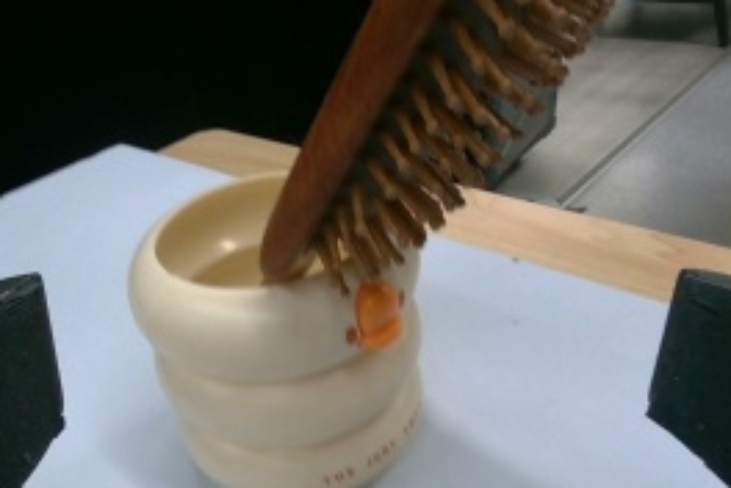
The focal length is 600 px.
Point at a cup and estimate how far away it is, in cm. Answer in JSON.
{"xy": [278, 375], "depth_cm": 19.1}
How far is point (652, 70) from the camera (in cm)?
255.7
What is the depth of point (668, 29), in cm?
300.1
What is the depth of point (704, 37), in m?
2.817
